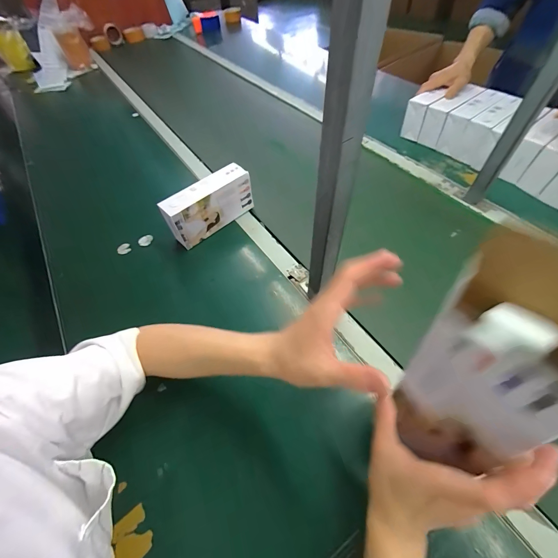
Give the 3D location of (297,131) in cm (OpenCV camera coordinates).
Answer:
(7.2, -56.8, 107.4)

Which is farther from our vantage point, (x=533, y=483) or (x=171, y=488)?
(x=171, y=488)

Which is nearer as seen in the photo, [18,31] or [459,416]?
[459,416]

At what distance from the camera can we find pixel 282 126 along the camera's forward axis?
3.555ft

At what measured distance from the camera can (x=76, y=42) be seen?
1.25m

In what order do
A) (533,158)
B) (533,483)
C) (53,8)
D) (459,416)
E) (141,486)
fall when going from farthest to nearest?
(53,8) → (533,158) → (141,486) → (459,416) → (533,483)

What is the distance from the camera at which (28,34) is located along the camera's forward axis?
1277mm

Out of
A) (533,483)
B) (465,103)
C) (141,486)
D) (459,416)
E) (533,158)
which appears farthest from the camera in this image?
(465,103)

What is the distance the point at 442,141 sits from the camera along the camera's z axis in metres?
0.75

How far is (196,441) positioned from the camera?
1.453 feet

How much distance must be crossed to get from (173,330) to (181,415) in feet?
0.58

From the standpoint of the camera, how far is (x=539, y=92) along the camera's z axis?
17.85 inches

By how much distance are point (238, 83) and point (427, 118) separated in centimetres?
78.0

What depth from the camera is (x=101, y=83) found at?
121.5cm

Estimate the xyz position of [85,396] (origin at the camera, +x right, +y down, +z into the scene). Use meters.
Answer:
(-0.207, 0.127, 0.300)

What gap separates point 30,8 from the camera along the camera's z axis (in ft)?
3.67

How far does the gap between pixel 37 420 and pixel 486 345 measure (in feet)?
1.32

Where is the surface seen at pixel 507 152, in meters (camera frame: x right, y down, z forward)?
(0.439, -0.242, 0.536)

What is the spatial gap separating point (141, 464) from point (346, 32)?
22.26 inches

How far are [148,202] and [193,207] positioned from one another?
56.1 cm

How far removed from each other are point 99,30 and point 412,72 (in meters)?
1.60

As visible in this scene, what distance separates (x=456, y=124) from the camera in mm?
706

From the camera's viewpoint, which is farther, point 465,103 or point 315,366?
point 465,103
